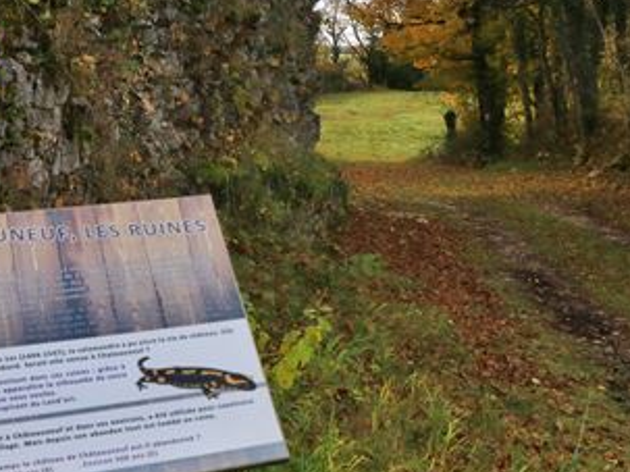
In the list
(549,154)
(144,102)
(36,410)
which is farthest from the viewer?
(549,154)

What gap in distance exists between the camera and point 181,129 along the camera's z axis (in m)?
9.72

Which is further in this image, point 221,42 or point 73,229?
point 221,42

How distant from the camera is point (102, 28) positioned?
26.5 feet

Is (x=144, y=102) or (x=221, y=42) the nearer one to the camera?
(x=144, y=102)

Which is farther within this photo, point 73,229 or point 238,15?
point 238,15

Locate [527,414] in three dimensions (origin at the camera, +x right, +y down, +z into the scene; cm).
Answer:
(162, 135, 737)

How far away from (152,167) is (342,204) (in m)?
5.01

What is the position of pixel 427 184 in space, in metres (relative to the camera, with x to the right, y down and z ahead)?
(2.91, -1.36, 24.67)

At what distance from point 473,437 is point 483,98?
2370cm

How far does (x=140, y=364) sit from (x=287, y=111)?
12.2m

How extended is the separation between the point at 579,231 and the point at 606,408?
704cm

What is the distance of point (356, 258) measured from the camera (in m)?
10.6

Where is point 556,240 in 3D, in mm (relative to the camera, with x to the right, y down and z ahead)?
(3503, 53, 13840)

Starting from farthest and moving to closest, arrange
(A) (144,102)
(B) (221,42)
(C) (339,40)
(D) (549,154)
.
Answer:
1. (C) (339,40)
2. (D) (549,154)
3. (B) (221,42)
4. (A) (144,102)

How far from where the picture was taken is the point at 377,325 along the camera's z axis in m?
8.50

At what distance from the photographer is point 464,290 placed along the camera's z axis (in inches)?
425

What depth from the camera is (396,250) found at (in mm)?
12323

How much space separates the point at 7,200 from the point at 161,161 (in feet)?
11.3

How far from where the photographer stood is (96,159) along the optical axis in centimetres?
722

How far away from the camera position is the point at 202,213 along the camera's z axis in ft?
10.8

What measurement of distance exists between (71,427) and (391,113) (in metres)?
43.3

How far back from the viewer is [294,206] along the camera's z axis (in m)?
11.5
